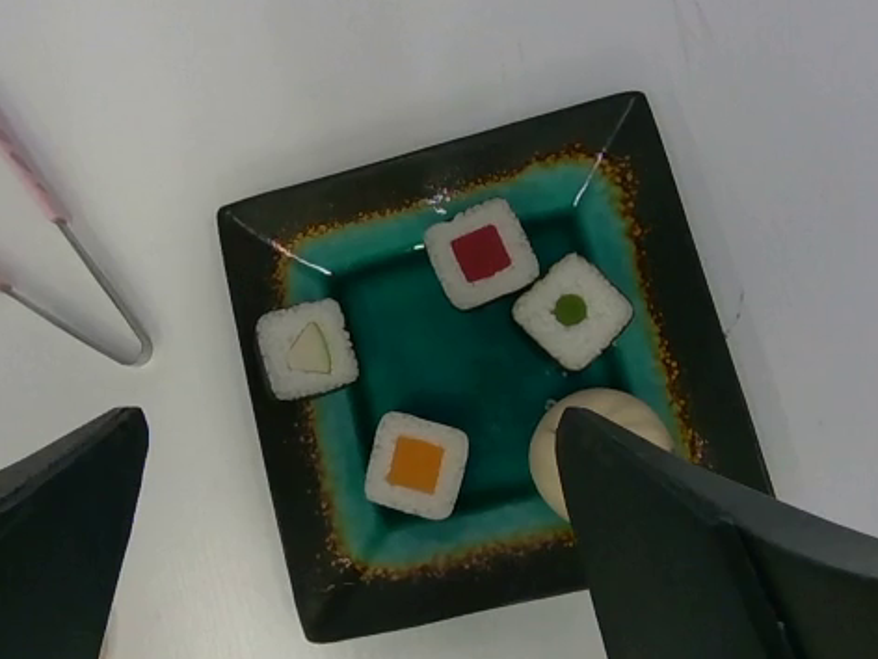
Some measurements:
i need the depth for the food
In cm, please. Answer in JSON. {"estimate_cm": 31.2}
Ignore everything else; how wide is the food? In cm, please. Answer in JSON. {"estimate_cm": 3.9}
